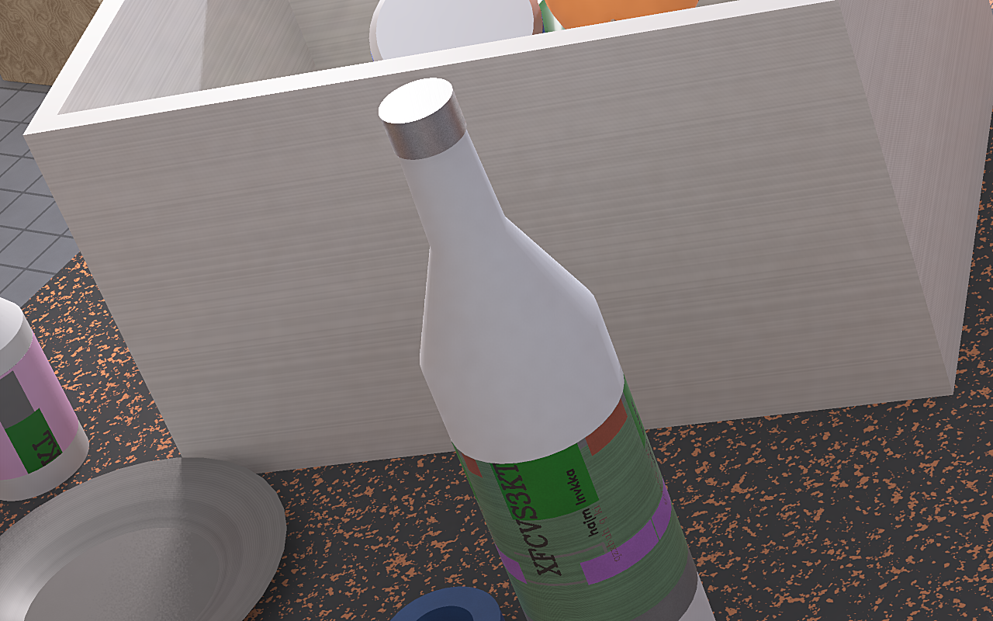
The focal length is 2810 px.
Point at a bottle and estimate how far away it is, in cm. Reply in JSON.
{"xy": [534, 395], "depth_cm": 110.5}
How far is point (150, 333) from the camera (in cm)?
139.8
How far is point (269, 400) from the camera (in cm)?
140.9
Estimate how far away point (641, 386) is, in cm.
135.1
